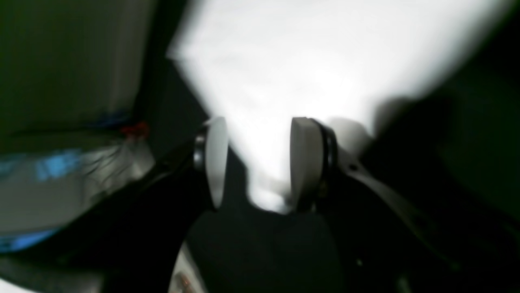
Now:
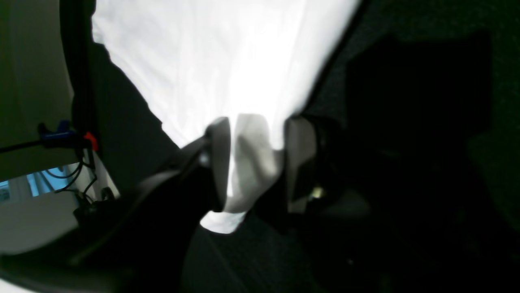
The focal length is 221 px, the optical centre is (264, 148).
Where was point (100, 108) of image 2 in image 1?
[167, 104]
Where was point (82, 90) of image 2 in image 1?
[150, 85]
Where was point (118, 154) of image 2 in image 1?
[173, 145]
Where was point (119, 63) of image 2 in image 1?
[208, 78]
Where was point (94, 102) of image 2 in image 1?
[160, 98]
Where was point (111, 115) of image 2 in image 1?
[179, 113]
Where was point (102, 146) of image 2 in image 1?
[154, 135]
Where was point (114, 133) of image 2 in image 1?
[175, 127]
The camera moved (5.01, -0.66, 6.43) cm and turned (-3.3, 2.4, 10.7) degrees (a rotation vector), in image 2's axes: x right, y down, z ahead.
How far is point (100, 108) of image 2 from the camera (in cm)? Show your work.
Match in image 1: (167, 104)
Lens distortion: small
With the camera's turn undone = (167, 104) rotated by (3.3, -2.4, -10.7) degrees = (147, 110)
Disparity in x = 147 - 100 = 47 px
Pixels from centre = 147 - 264 = -117 px
Depth = (focal length × move right - pixels from centre × move ahead) / disparity = (221 × 5.01 - (-117) × 6.43) / 47 = (1107.21 - (-752.31)) / 47 = 1859.52 / 47 = 39.6 cm
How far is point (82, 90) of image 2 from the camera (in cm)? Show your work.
Match in image 1: (150, 85)
Lens distortion: small
With the camera's turn undone = (150, 85) rotated by (3.3, -2.4, -10.7) degrees = (125, 94)
Disparity in x = 125 - 82 = 43 px
Pixels from centre = 125 - 264 = -139 px
Depth = (focal length × move right - pixels from centre × move ahead) / disparity = (221 × 5.01 - (-139) × 6.43) / 43 = (1107.21 - (-893.77)) / 43 = 2000.98 / 43 = 46.5 cm
